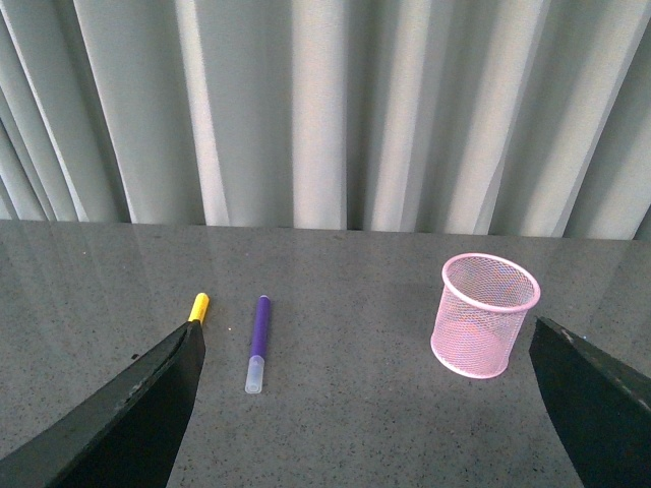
Q1. The pink cup sits toward which compass direction, west or east, if this photo was taken with the camera level and looking north?
A1. East.

Q2. Is the pink cup inside a full-height crop that spans from the image's left edge to the gripper?
A2. No.

